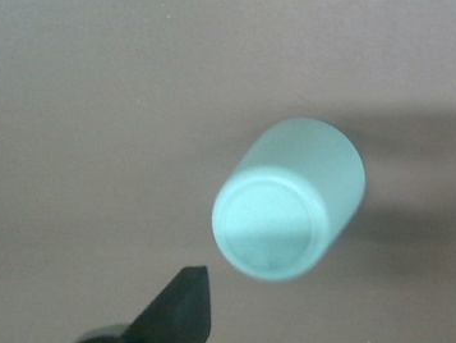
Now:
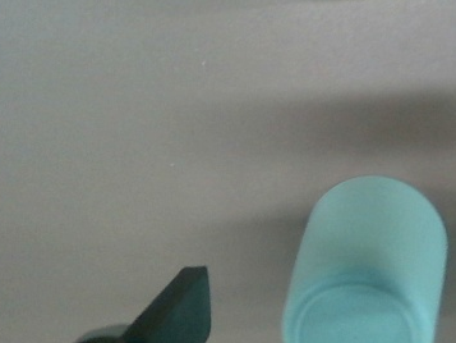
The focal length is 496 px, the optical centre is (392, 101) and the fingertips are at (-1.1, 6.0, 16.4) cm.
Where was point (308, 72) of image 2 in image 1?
[256, 29]
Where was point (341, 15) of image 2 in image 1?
out of view
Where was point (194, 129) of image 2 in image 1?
[160, 72]
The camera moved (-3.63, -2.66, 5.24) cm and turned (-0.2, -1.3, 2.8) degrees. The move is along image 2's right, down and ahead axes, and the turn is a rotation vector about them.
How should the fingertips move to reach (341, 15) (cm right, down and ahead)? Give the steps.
In image 1: out of view, so can't triangulate
Depth ≈ 24.7 cm
Right of the camera = (x - centre x) * depth / focal length = (341 - 392) * 24.7 / 496 = -2.5 cm
Down from the camera = (y - centre y) * depth / focal length = (15 - 101) * 24.7 / 496 = -4.3 cm
From the fingertips = (right, down, depth) - fingertips = (-2.5, -4.3, 24.7) - (-1.1, 6.0, 16.4) = (-1.4, -10.3, 8.3) cm
Between the fingers? no
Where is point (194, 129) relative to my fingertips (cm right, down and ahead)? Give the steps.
In image 1: (160, 72)
Lens distortion: small
Corrected for the turn = (160, 72) rotated by (0.2, 1.3, -2.8) degrees = (172, 82)
Disparity in y = 82 - 129 = -47 px
Pixels from centre = 82 - 101 = -19 px
Depth = (focal length * move down - pixels from centre * move ahead) / disparity = (496 * (-2.66) - (-19) * 5.24) / (-47) = (-1319.36 - (-99.56)) / (-47) = -1219.8 / (-47) = 26.0 cm
Right of the camera = (x - centre x) * depth / focal length = (194 - 392) * 26.0 / 496 = -10.4 cm
Down from the camera = (y - centre y) * depth / focal length = (129 - 101) * 26.0 / 496 = 1.5 cm
From the fingertips = (right, down, depth) - fingertips = (-10.4, 1.5, 26.0) - (-1.1, 6.0, 16.4) = (-9.3, -4.5, 9.6) cm
Between the fingers? no
